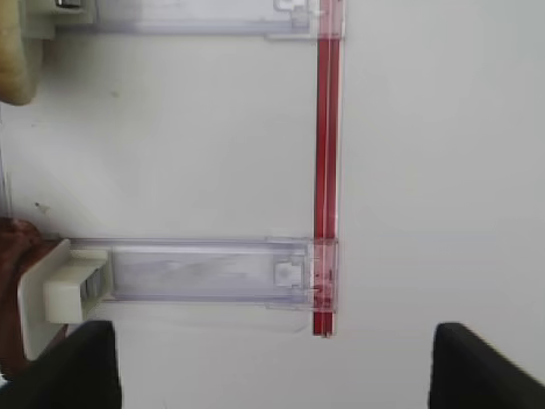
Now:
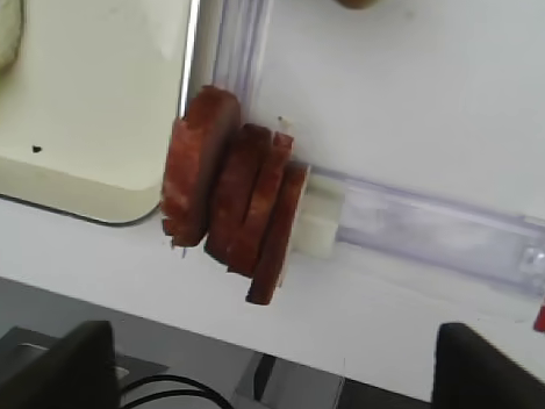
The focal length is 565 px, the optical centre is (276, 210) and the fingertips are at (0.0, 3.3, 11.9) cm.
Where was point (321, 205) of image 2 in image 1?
[75, 273]
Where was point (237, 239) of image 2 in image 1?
out of view
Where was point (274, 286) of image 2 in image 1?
[25, 359]
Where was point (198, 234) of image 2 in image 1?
out of view
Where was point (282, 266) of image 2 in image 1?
[23, 339]
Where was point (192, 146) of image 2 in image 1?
out of view
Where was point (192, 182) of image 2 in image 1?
out of view
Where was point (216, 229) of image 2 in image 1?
out of view
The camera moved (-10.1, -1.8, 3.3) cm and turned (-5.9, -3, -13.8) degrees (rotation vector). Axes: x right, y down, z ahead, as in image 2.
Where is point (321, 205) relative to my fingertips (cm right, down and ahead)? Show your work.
Match in image 1: (75, 273)
Lens distortion: small
Without the rotation = (75, 273) rotated by (5.9, 3, 13.8) degrees = (106, 169)
Shift in x = 106 - 321 = -215 px
Pixels from centre = 106 - 276 = -170 px
Depth = (focal length * move right - pixels from centre * move ahead) / shift = (565 * (-10.1) - (-170) * 3.3) / (-215) = (-5706.5 - (-561)) / (-215) = -5145.5 / (-215) = 23.9 cm
Right of the camera = (x - centre x) * depth / focal length = (321 - 276) * 23.9 / 565 = 1.9 cm
Down from the camera = (y - centre y) * depth / focal length = (205 - 210) * 23.9 / 565 = -0.2 cm
Offset = (right, down, depth) - fingertips = (1.9, -0.2, 23.9) - (0.0, 3.3, 11.9) = (1.9, -3.5, 12.0) cm
Between the fingers? no
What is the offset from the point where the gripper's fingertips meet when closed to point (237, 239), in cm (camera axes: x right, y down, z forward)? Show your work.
Match in image 1: out of view, so can't triangulate
Estimated depth: about 20.8 cm
Right of the camera = (x - centre x) * depth / focal length = (237 - 276) * 20.8 / 565 = -1.4 cm
Down from the camera = (y - centre y) * depth / focal length = (239 - 210) * 20.8 / 565 = 1.1 cm
Offset = (right, down, depth) - fingertips = (-1.4, 1.1, 20.8) - (0.0, 3.3, 11.9) = (-1.4, -2.2, 8.9) cm
Between the fingers? no
